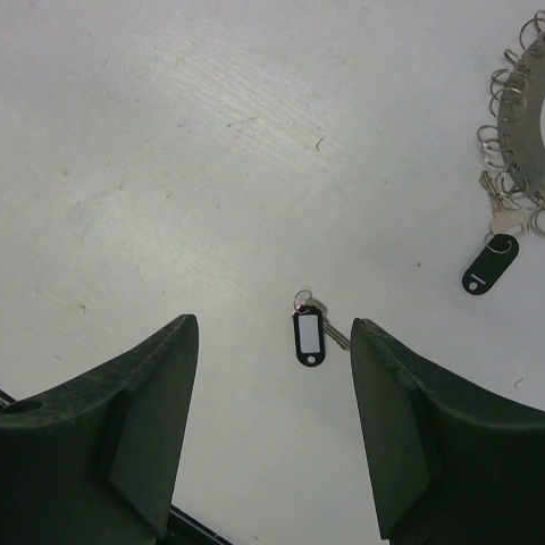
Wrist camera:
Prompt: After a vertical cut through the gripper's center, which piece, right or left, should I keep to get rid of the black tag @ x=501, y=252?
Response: Left.

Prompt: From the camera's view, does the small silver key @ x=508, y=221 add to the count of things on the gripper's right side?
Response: Yes.

